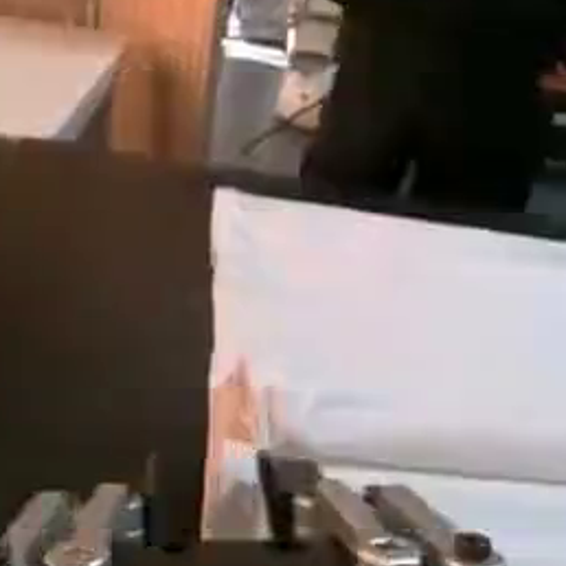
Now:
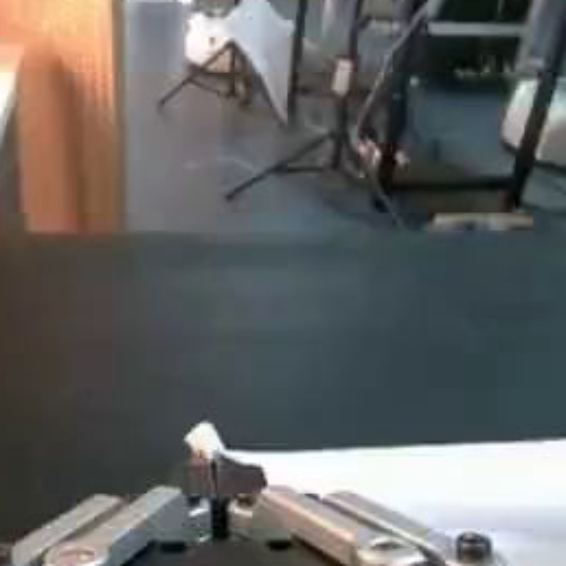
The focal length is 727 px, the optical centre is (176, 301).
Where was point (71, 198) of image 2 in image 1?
hidden
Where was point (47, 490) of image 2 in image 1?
[97, 310]
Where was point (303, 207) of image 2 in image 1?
hidden
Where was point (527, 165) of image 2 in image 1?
out of view
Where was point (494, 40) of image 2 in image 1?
out of view
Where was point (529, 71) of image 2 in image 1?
out of view
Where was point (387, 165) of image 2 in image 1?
hidden
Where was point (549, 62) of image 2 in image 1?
out of view
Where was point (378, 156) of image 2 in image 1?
hidden
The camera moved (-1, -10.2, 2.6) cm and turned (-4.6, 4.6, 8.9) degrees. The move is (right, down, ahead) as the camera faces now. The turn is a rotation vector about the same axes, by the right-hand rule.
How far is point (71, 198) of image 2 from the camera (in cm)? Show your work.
Same point in image 1: hidden, so can't triangulate
Depth ≈ 107.5 cm
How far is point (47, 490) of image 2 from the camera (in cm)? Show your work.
Same point in image 1: (97, 310)
Lens distortion: small
With the camera's turn undone = (97, 310) rotated by (4.6, -4.6, -8.9) degrees = (35, 268)
Shift in y = 268 − 490 = -222 px
Pixels from centre = 268 − 301 = -33 px
Depth = (focal length × move down − pixels from centre × move ahead) ÷ shift = (727 × (-10.2) − (-33) × 2.6) ÷ (-222) = (-7415.4 − (-85.8)) ÷ (-222) = -7329.6 ÷ (-222) = 33.0 cm
